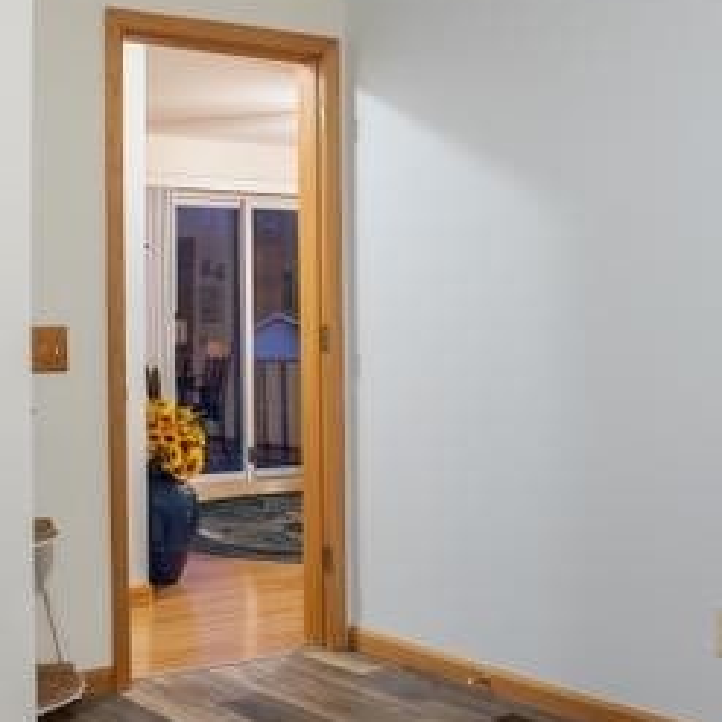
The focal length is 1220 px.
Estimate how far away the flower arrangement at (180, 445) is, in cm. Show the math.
Opposite edges: (177, 402), (178, 480)
Physical size: about 34.3 cm
Apparent size = sqrt((178 - 177)^2 + (480 - 402)^2) = 78 px
Distance from the camera = focal length * physical size / apparent size = 1220 * 34.3 / 78 = 536.5 cm
